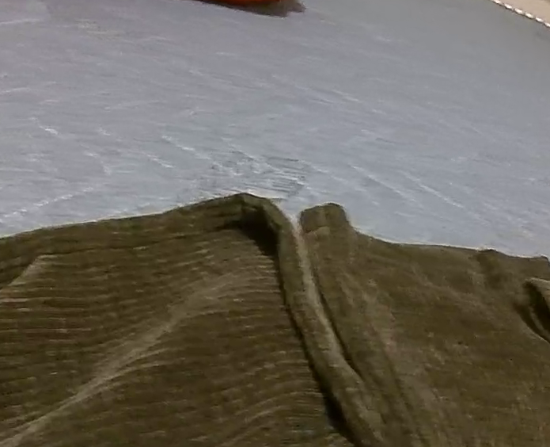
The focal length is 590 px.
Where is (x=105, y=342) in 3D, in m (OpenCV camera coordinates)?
(-0.086, 0.058, 0.287)

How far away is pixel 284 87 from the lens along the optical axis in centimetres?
60.3

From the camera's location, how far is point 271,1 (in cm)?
80.1

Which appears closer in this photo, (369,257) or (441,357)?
(441,357)

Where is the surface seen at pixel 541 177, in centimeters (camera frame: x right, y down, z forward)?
(30.7, -6.3, 63.8)

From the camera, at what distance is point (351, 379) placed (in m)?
0.280

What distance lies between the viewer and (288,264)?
342 mm

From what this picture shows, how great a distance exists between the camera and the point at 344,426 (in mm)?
268

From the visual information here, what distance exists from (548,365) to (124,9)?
1.973 feet

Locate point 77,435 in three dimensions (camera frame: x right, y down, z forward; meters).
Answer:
(-0.083, 0.084, 0.222)

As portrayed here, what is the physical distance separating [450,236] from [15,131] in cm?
36.3

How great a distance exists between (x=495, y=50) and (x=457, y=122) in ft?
1.381

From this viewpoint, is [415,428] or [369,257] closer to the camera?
[415,428]

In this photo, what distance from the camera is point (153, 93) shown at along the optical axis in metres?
0.527

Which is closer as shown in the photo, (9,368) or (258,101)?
(9,368)

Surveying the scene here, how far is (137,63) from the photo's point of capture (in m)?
0.567

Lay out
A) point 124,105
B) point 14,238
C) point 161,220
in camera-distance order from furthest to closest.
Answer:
point 124,105 > point 161,220 > point 14,238

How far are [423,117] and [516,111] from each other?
8.54 inches

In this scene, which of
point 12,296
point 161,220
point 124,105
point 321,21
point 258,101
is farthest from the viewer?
point 321,21

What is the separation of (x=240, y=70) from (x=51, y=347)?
0.411 metres

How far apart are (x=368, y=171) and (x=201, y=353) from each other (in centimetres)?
29.1

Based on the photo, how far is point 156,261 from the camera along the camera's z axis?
343mm

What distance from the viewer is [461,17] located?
109.7cm
